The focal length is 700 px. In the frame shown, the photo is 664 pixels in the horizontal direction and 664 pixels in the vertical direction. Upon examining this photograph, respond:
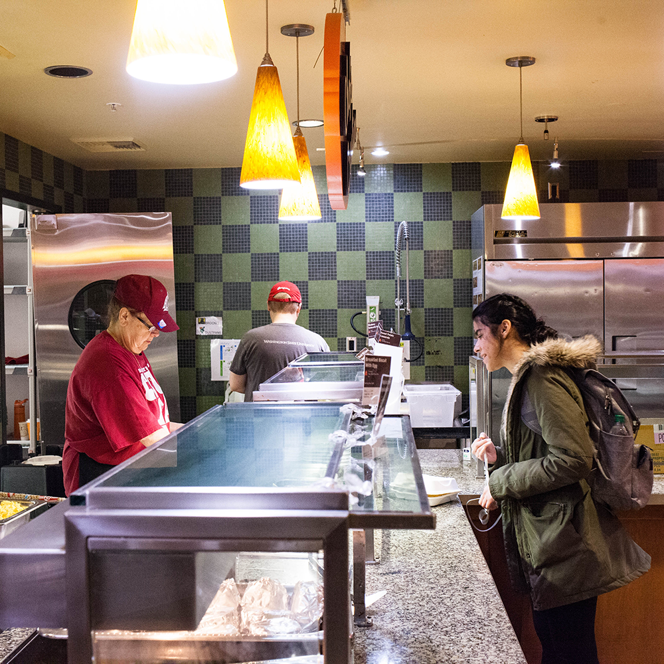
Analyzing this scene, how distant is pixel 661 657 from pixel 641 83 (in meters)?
2.79

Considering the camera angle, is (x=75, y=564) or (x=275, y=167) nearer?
(x=75, y=564)

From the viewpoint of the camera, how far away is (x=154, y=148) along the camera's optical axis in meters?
4.98

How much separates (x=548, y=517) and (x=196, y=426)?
1133 millimetres

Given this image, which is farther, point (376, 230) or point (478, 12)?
point (376, 230)

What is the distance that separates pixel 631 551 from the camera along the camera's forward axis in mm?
2166

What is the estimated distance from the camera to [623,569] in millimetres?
2123

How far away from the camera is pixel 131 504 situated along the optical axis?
1119 mm

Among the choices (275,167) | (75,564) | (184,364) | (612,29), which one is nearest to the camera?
(75,564)

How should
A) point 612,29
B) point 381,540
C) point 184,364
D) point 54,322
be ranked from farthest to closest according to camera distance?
1. point 184,364
2. point 54,322
3. point 612,29
4. point 381,540

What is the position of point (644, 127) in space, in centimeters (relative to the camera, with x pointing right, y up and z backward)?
(206, 135, -459)

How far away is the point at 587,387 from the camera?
2.18 meters

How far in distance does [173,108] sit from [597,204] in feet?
9.59

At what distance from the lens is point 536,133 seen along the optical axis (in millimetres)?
4699

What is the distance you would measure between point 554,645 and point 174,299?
3654 millimetres

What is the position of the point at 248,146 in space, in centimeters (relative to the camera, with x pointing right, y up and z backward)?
(-23, 52, -195)

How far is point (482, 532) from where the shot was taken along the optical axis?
123 inches

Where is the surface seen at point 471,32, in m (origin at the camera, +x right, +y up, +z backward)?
(0.59, 1.27, -2.95)

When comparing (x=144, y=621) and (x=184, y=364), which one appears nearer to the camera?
(x=144, y=621)

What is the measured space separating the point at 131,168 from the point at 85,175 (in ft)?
1.26

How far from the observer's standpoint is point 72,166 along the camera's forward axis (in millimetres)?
5488

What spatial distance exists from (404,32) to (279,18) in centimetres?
53

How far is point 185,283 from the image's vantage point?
5.76 m
